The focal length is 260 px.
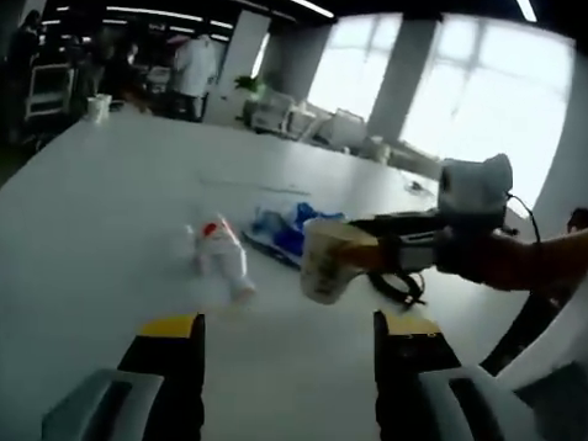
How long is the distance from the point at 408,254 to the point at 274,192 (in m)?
0.452

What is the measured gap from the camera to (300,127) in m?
3.368

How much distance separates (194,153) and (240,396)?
26.00 inches

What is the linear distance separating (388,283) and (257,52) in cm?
595.8

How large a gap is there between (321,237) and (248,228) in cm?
19.6

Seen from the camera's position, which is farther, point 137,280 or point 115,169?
point 115,169

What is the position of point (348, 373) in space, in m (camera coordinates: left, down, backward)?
(-0.063, 0.175, -0.258)

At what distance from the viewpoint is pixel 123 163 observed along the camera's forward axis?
0.507 m

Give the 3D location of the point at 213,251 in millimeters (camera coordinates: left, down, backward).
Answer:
(95, 38, -302)

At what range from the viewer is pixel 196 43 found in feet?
6.520

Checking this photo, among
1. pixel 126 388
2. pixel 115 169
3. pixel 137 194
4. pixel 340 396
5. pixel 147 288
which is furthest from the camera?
pixel 115 169

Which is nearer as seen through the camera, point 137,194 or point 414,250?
point 414,250

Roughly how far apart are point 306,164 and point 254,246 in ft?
2.038

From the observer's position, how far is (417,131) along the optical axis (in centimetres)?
263.6

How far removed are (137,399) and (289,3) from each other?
5.620 metres

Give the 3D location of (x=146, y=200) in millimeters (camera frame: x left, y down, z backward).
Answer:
(266, -34, -418)

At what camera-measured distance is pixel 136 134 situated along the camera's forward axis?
2.266 feet

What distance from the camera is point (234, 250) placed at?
1.024 feet

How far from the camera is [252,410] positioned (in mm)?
190

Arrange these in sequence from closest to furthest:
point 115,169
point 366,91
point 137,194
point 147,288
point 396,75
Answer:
point 147,288 → point 137,194 → point 115,169 → point 396,75 → point 366,91

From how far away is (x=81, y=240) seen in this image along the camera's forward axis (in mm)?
274

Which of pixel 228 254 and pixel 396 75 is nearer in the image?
pixel 228 254

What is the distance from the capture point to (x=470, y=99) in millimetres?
2022
